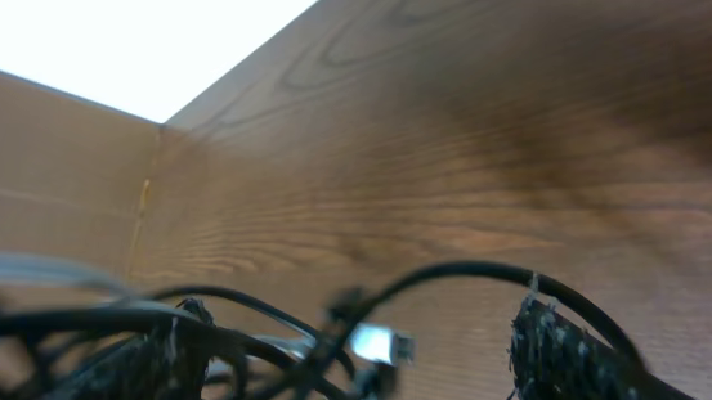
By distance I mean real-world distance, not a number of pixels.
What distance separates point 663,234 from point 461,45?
8.22 inches

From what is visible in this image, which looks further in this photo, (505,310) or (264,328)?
(264,328)

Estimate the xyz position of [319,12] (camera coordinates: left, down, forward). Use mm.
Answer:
(47, -244, 534)

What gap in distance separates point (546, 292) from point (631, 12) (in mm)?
180

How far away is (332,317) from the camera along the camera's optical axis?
1.275 feet

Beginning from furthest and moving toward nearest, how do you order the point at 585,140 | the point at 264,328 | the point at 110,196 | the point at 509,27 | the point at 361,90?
the point at 110,196
the point at 264,328
the point at 361,90
the point at 509,27
the point at 585,140

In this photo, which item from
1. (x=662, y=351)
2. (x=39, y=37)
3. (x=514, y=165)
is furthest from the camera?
(x=39, y=37)

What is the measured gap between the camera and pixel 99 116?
869mm

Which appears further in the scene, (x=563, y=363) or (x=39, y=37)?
(x=39, y=37)

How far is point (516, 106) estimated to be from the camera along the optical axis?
29.7 cm

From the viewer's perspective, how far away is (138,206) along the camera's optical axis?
2.957 ft

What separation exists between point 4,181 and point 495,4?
87.1 centimetres

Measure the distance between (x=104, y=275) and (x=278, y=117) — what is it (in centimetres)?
56.3

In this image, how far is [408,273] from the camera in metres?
0.335

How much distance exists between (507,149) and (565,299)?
10.7cm

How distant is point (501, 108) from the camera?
30.6 centimetres

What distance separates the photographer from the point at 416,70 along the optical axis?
38.0cm

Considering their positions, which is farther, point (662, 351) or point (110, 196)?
point (110, 196)

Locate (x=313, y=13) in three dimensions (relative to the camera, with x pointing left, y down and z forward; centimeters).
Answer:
(5.6, -24.9, 54.7)

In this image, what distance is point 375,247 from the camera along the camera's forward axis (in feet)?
1.206

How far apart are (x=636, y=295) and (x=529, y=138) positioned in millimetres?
116

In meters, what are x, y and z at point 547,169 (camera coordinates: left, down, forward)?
(-0.124, -0.020, 0.270)

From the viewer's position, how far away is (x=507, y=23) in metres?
0.317
